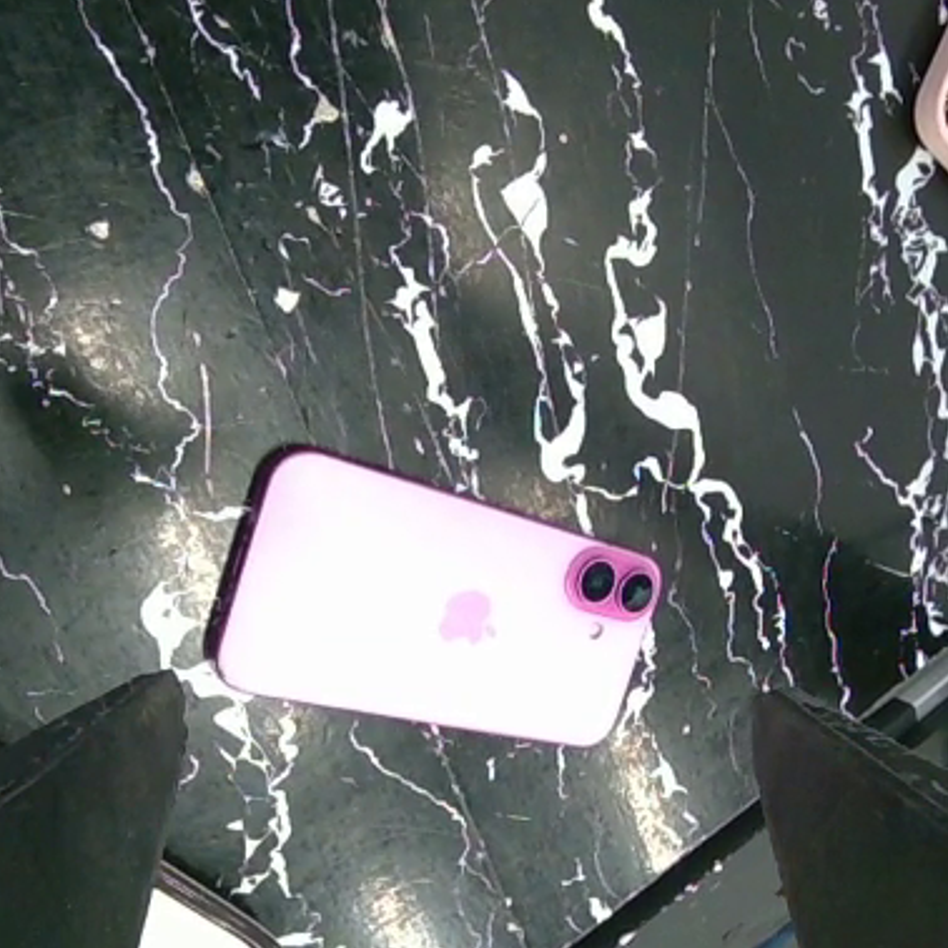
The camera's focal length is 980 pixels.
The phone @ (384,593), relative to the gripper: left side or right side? left
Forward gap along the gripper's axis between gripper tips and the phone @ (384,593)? approximately 10.0 cm
